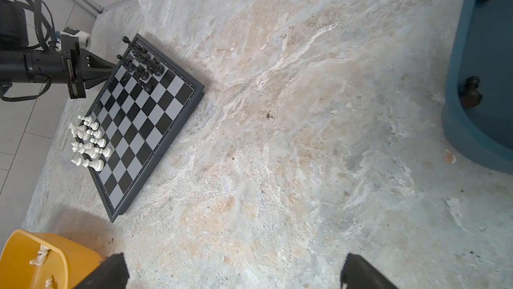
(1) Would you need to add to the white pawn at [96, 164]'s x-coordinate to reach the centre's x?
Solution: yes
(2) If someone looks at a mirrored copy of this photo, which side, right or left, should they search for the board at [142, 119]?
Solution: right
(3) For 'the gripper does not have the white pawn at [96, 164] on its ___ side' to be inaccurate in the camera view, which word goes in the blank, left or right?
Solution: left
